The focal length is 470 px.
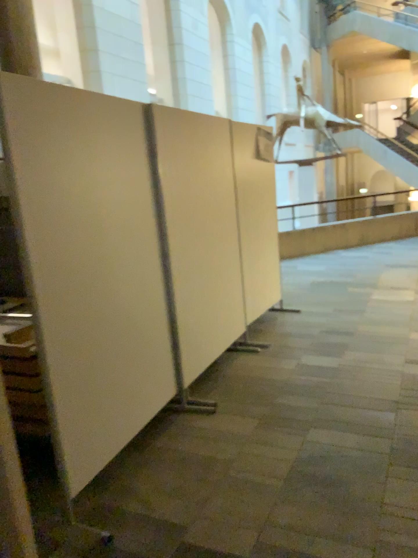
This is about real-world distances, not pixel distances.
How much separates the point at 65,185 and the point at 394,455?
6.86 feet

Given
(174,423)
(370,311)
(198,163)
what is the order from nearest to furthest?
(174,423)
(198,163)
(370,311)

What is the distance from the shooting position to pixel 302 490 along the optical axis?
221 cm

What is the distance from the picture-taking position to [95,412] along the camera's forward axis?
227 cm

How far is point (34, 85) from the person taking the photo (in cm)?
192

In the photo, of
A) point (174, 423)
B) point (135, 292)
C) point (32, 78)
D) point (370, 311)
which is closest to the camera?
point (32, 78)

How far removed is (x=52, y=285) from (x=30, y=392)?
784mm

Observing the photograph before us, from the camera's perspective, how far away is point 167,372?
3.00 meters

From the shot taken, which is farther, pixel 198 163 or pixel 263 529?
pixel 198 163

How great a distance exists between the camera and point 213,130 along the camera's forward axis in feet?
11.8

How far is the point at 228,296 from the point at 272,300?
3.78ft

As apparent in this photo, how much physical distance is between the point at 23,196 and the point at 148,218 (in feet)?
3.26

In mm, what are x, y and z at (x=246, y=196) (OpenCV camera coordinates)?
(330, -741, 4285)

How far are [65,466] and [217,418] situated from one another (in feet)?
3.69

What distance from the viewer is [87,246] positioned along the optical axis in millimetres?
2221

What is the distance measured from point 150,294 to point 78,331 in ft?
2.26

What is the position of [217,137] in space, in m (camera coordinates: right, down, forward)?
(0.06, -1.10, 3.68)

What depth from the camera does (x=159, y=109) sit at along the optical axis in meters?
2.84

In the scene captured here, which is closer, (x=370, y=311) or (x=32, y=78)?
(x=32, y=78)

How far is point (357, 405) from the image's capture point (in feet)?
9.66

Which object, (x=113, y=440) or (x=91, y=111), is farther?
(x=113, y=440)

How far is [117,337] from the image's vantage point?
8.04 feet

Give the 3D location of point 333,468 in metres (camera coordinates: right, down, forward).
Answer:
(0.62, 0.96, 2.36)
